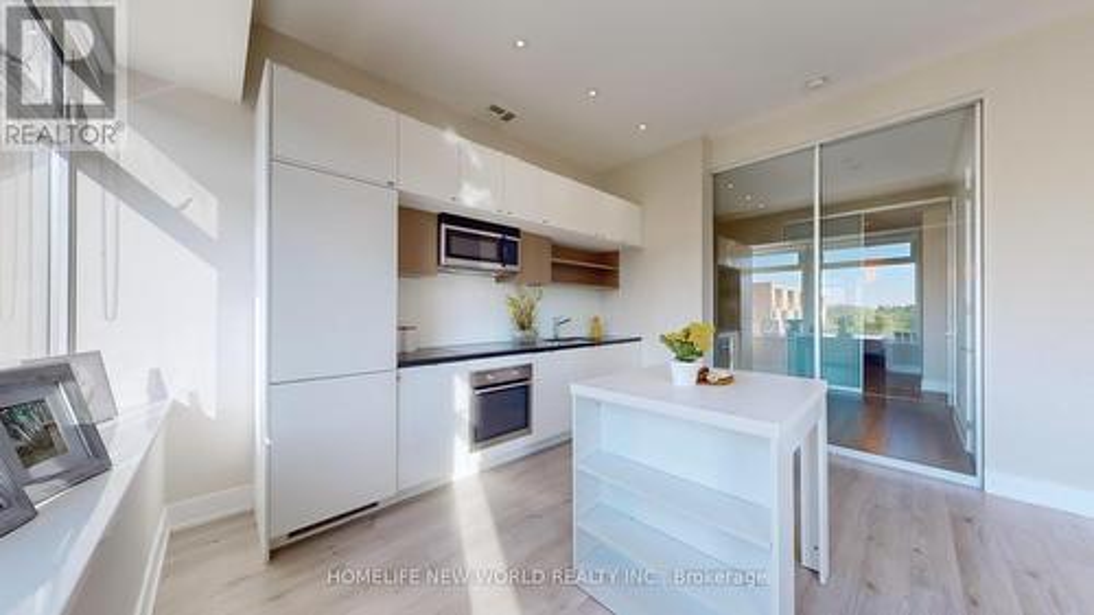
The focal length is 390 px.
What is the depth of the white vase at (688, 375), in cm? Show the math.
Edges: (670, 367), (702, 367)
True size ≈ 14.6 cm
Size in the image = 702 - 670 = 32 px
Distance from the camera = focal length * true size / size in the image = 390 * 14.6 / 32 = 177.9 cm
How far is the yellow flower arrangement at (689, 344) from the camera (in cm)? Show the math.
Edges: (659, 340), (713, 340)
True size ≈ 24.3 cm
Size in the image = 713 - 659 = 54 px
Distance from the camera = focal length * true size / size in the image = 390 * 24.3 / 54 = 175.5 cm
